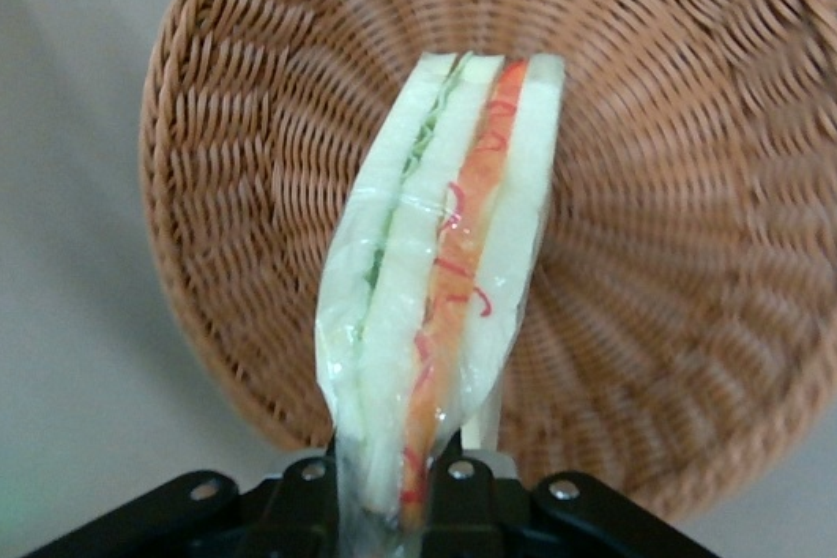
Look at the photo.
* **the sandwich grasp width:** 4.9 centimetres
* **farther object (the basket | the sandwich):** The basket
